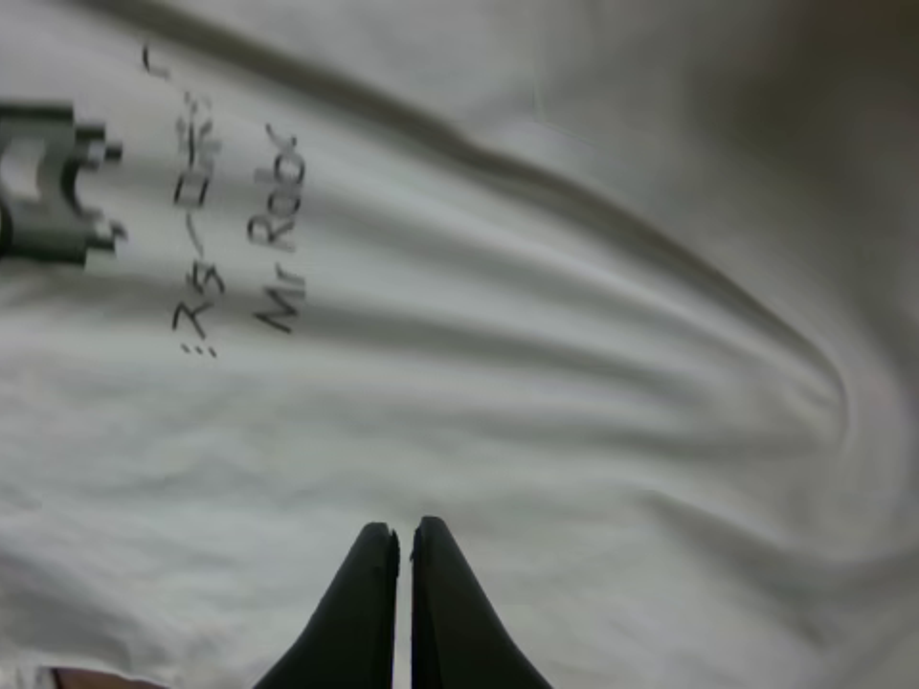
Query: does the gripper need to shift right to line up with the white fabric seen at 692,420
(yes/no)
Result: Yes.
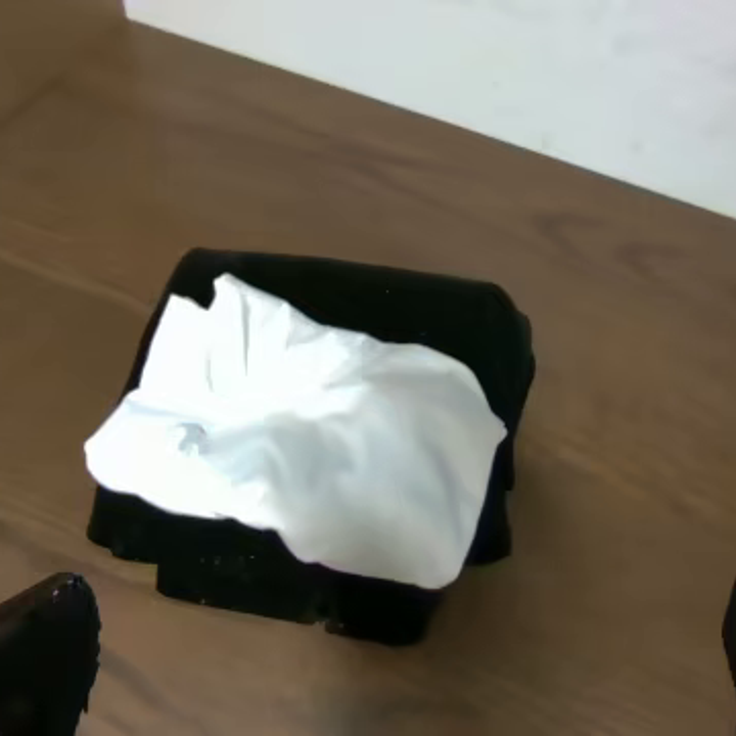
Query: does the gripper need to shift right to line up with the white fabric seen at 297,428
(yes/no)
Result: No.
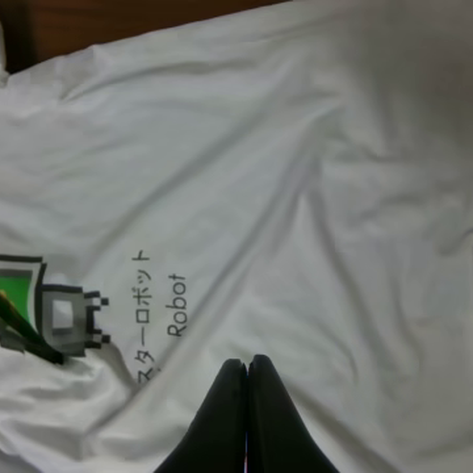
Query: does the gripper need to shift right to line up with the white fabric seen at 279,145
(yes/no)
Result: Yes.
